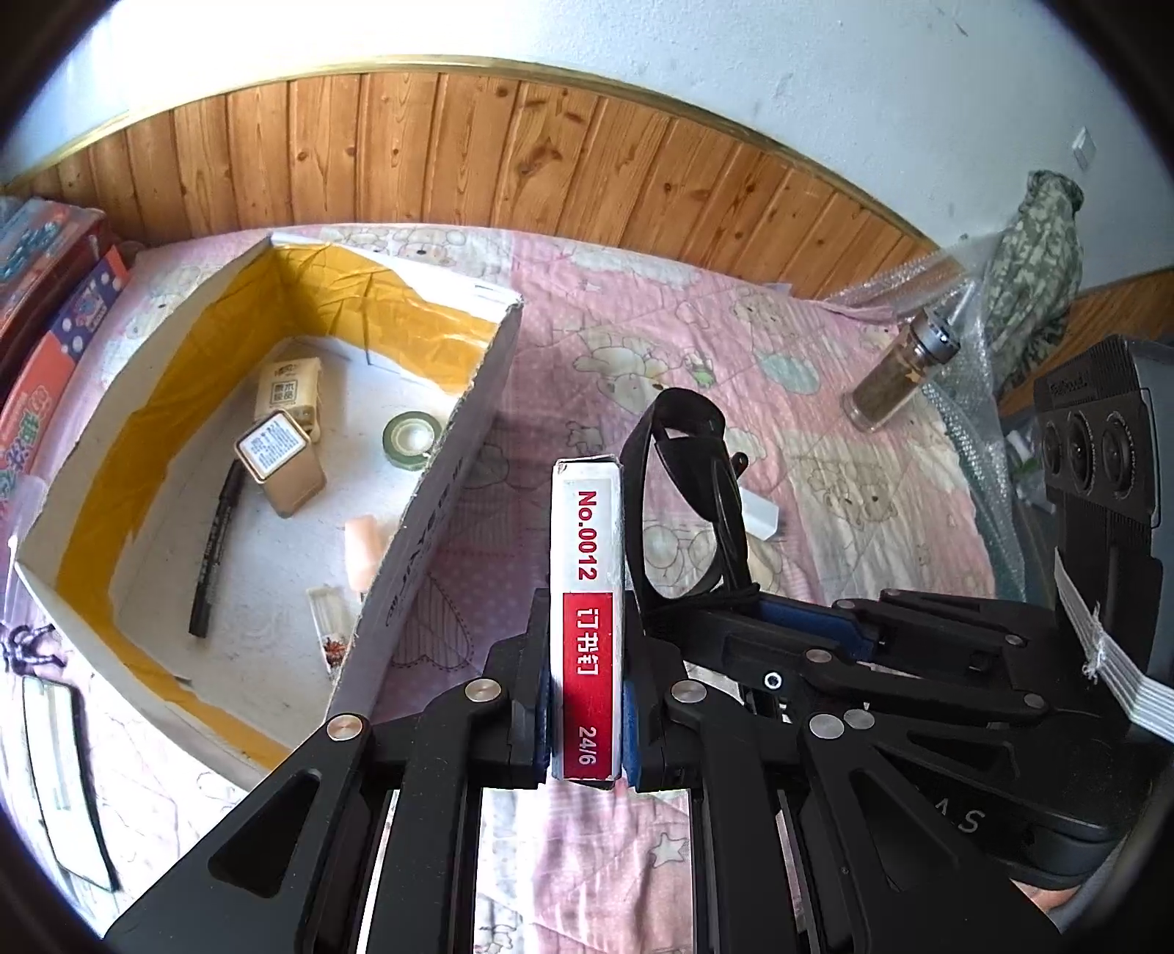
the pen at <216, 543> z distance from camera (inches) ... 9
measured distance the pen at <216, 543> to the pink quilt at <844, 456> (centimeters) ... 62
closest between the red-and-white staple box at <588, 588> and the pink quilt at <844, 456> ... red-and-white staple box
